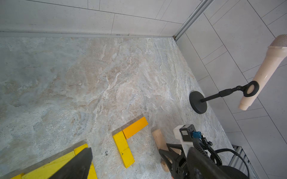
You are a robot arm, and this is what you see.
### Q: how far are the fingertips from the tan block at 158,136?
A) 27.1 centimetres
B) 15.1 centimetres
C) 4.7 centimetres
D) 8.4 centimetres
A

